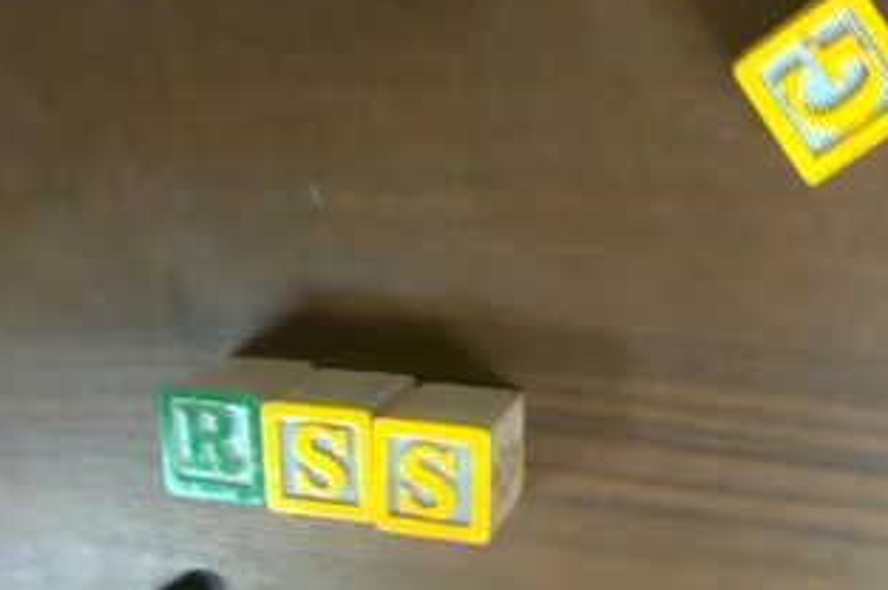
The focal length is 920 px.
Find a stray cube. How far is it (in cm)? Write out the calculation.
Position in the image: (829, 80)
Endpoints: (790, 20), (874, 145)
Size in the image = √((874 − 790)² + (145 − 20)²) = 151 px
True size ≈ 3.1 cm
Depth = focal length × true size ÷ size in the image = 920 × 3.1 ÷ 151 = 18.9 cm
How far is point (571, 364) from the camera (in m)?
0.246
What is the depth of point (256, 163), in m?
0.255
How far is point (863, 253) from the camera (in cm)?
22.4
